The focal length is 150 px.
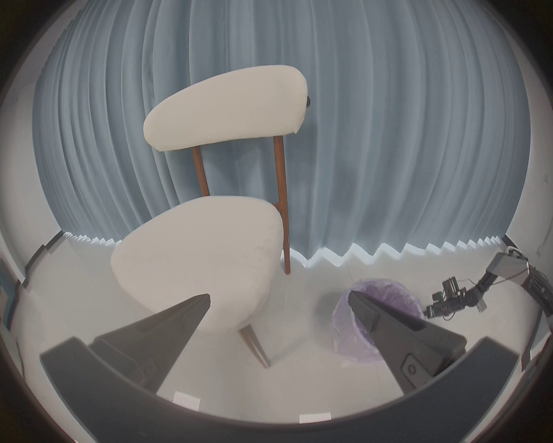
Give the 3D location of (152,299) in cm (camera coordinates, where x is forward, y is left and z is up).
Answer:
(17.1, 18.8, -11.8)

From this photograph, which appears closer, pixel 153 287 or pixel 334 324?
pixel 153 287

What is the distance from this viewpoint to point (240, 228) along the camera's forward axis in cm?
30.6

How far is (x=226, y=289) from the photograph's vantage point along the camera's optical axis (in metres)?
0.193

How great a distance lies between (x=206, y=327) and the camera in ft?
0.522

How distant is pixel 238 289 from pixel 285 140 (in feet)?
1.812

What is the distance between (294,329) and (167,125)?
0.811 metres

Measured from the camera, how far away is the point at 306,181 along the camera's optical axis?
0.567 m

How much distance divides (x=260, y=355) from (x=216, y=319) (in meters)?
0.284

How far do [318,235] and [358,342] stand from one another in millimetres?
503

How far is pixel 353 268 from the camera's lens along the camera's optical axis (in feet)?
2.352

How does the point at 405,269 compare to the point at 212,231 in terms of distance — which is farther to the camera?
the point at 405,269

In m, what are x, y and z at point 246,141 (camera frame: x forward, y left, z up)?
(0.487, 0.104, 0.288)

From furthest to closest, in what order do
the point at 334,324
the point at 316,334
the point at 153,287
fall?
the point at 316,334, the point at 334,324, the point at 153,287

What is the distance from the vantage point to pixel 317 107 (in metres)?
0.407

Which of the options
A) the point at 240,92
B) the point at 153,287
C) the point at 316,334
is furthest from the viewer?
the point at 316,334

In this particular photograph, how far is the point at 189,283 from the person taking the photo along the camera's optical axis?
0.646ft

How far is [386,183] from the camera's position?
1.830ft

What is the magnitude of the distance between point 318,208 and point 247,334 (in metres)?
0.508

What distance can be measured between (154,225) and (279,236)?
32.7 centimetres

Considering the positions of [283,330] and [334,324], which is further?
[283,330]

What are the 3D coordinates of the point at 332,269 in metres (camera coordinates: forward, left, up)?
(0.725, -0.290, -0.245)

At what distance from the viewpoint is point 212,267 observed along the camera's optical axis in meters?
0.222
